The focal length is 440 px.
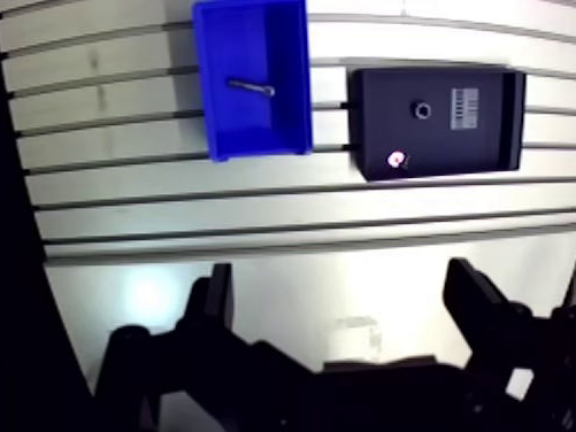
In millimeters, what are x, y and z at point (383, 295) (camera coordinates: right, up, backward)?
(131, -109, -590)

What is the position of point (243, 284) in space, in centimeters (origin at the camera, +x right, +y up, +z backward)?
(-5.7, -8.8, -56.0)

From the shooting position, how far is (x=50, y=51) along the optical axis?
16.54 inches

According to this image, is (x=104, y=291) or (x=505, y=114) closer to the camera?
(x=505, y=114)

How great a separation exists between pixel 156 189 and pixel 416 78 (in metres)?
0.33

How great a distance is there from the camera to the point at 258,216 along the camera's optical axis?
533 mm

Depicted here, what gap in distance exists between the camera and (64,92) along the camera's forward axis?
0.44m

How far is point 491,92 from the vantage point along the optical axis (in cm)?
48.2

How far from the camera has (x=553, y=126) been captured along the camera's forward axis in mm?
515

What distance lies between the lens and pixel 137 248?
21.15 inches

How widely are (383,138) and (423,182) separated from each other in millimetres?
86

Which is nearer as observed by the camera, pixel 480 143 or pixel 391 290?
pixel 480 143

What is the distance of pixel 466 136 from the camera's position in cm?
50.4

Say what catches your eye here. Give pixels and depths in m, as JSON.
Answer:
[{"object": "blue bin", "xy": [237, 136], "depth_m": 0.474}, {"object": "shallow black tray", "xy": [450, 144], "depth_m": 0.507}, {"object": "bolt", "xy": [251, 85], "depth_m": 0.452}]

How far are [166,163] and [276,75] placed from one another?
16.1 centimetres

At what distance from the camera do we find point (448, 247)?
569mm

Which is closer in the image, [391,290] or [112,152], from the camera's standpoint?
[112,152]

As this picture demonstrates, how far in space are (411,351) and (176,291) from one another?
0.36 meters
